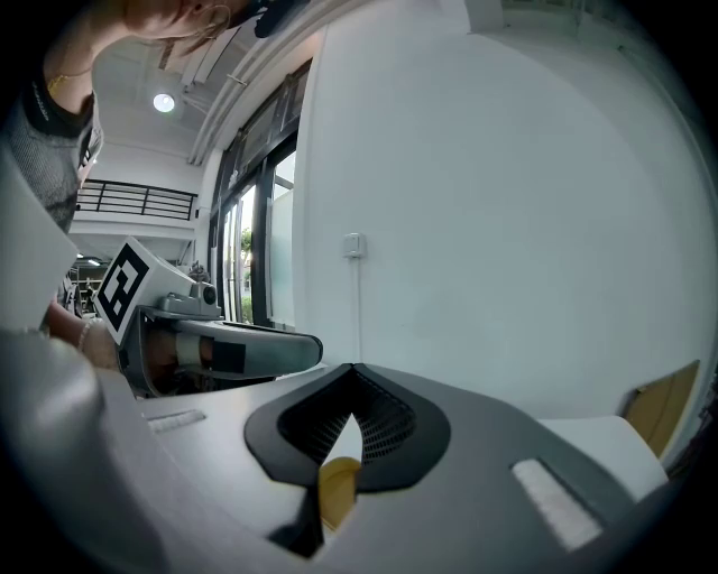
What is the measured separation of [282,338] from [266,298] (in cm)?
172.8

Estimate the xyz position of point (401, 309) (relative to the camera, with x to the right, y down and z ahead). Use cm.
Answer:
(14.1, 8.6, 53.7)

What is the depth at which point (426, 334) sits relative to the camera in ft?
1.605

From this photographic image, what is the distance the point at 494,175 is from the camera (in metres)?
0.364

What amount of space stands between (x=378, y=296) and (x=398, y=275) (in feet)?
0.338

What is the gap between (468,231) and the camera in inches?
16.57

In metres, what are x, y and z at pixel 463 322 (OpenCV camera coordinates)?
(0.303, 0.111, 0.431)

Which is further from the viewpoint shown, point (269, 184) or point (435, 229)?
point (269, 184)

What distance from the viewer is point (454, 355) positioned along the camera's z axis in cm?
43.9

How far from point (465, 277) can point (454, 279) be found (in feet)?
0.095

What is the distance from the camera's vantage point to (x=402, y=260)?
1.747ft

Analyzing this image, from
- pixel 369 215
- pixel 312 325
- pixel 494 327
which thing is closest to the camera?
pixel 494 327

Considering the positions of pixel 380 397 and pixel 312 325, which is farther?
pixel 312 325

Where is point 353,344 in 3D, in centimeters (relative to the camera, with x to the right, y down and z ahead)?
(-1.4, 24.0, 64.0)

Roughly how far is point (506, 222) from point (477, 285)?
0.640ft

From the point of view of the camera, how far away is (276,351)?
104mm

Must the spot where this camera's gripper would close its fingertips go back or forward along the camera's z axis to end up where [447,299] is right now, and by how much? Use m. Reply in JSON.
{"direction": "forward", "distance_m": 0.351}

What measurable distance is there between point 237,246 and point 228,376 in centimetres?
264.0

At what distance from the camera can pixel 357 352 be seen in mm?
631

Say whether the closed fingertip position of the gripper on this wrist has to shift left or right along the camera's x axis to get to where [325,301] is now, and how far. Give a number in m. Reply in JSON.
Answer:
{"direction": "left", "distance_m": 0.128}

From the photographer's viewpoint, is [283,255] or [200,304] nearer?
[200,304]

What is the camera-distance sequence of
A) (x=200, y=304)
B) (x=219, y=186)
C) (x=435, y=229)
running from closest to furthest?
(x=200, y=304)
(x=435, y=229)
(x=219, y=186)

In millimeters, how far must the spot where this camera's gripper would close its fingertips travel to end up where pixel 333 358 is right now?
655

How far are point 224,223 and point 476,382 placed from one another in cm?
360.7

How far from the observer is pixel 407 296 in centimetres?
52.4

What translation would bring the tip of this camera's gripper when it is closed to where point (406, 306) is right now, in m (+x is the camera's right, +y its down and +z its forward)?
(0.164, 0.021, 0.420)

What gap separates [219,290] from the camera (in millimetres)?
2535
